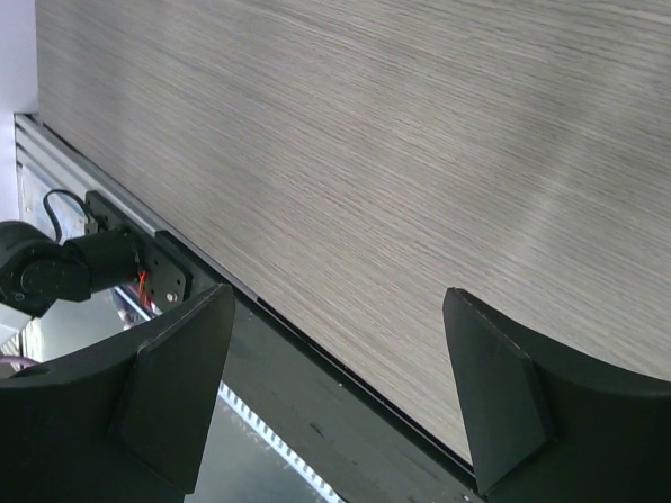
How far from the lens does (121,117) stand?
46.5 cm

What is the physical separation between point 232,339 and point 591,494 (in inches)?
15.76

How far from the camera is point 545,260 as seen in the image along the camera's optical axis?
243 millimetres

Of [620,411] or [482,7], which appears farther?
[482,7]

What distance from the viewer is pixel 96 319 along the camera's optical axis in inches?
24.50

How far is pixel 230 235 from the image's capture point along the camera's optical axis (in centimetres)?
40.4

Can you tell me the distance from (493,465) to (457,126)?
0.199m

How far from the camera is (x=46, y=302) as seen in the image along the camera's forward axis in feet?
1.364

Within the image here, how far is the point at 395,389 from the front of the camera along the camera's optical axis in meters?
0.333

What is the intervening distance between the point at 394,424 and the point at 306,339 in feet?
0.326

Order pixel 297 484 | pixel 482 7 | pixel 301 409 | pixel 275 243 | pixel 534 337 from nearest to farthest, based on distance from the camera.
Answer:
pixel 534 337 < pixel 482 7 < pixel 275 243 < pixel 301 409 < pixel 297 484

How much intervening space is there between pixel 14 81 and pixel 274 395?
56.0 centimetres

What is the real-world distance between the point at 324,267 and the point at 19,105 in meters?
0.562

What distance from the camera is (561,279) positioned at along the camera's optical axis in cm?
24.1

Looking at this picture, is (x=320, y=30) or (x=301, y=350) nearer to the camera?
(x=320, y=30)

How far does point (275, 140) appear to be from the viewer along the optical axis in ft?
1.120

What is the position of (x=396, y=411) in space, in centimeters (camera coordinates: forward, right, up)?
(33.9, 4.7, -12.3)

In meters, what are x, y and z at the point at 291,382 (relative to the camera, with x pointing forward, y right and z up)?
(0.400, -0.040, -0.118)

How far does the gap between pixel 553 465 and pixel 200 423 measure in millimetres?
87

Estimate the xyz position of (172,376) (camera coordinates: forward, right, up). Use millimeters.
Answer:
(100, -37, -28)

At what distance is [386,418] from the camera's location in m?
0.345

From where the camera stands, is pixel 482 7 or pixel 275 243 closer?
pixel 482 7

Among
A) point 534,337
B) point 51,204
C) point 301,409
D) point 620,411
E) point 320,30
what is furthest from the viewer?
point 51,204
